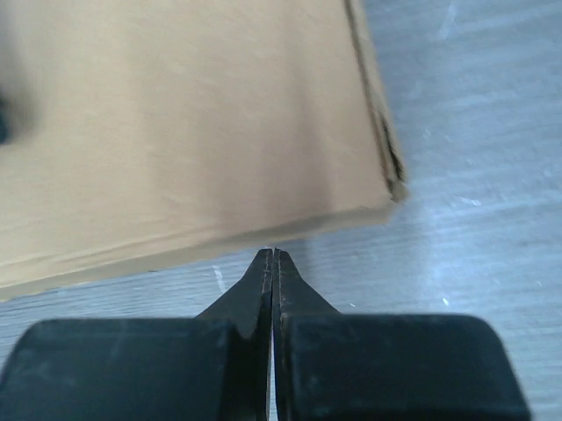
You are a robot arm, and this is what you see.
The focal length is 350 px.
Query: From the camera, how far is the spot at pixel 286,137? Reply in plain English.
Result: The spot at pixel 286,137 has a depth from the camera of 5.0 inches.
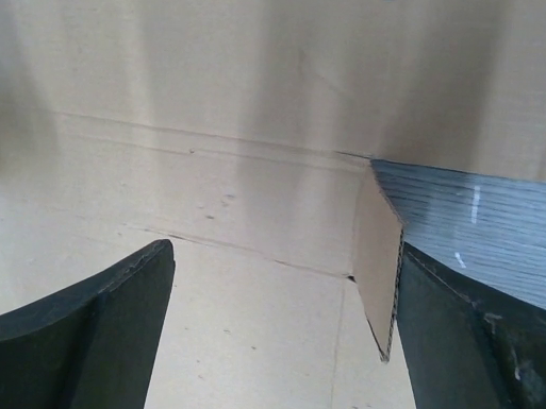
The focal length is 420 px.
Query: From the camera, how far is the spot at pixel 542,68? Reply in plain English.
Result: The spot at pixel 542,68 has a depth from the camera of 5.3 inches.
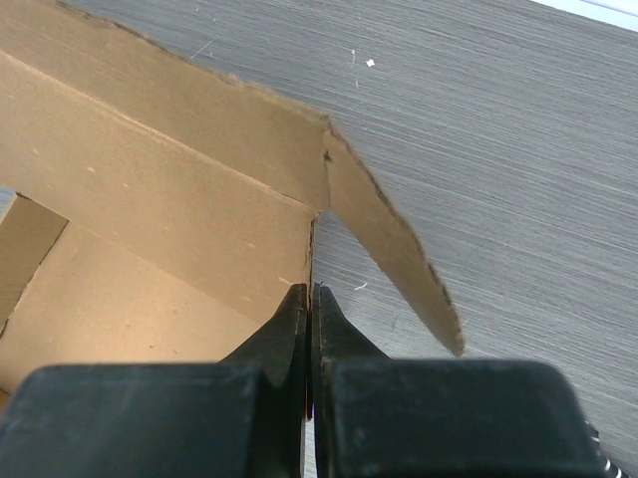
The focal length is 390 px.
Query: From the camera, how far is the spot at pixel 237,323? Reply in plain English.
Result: The spot at pixel 237,323 has a depth from the camera of 13.7 inches.
